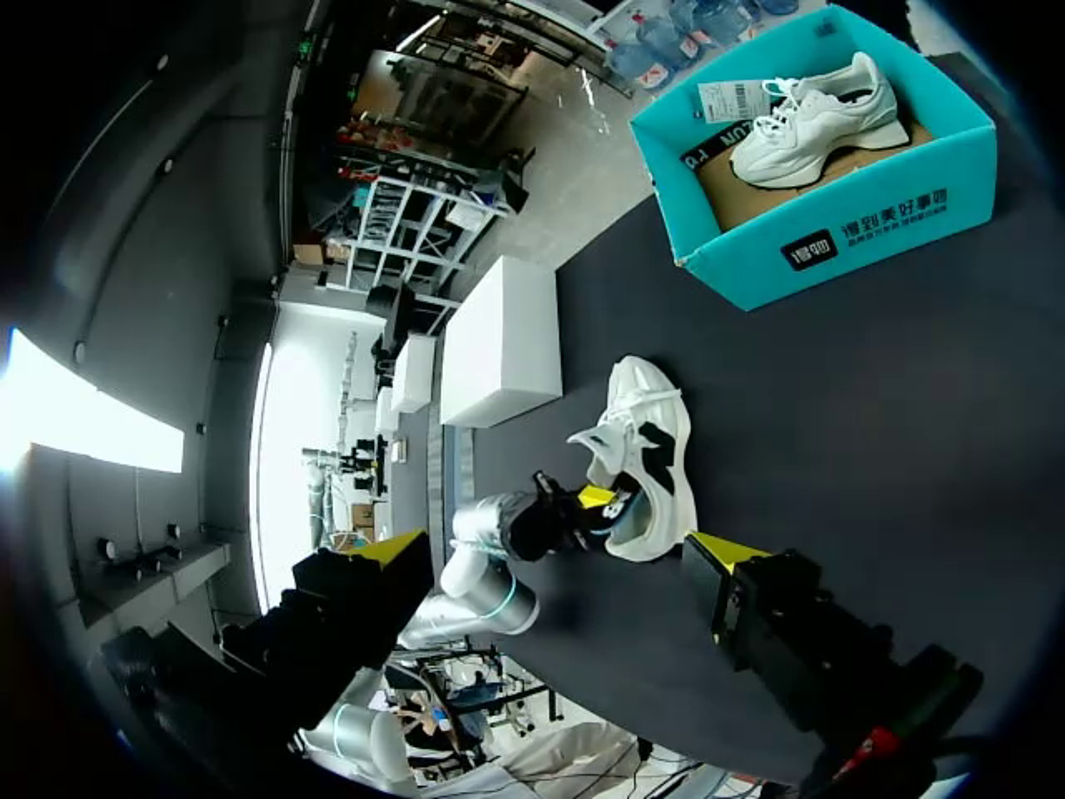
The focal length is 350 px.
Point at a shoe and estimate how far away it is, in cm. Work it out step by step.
Position in the image: (638, 441)
Edge pixels: (587, 476), (688, 440)
Size in the image = sqrt((688 - 587)**2 + (476 - 440)**2) = 107 px
True size ~ 14.3 cm
Distance from the camera = focal length * true size / size in the image = 350 * 14.3 / 107 = 46.8 cm
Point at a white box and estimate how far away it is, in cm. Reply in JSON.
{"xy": [501, 342], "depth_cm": 64.2}
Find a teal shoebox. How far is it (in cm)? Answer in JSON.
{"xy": [807, 253], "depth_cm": 25.9}
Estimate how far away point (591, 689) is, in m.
0.528
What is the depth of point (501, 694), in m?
1.954
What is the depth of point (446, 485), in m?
1.306
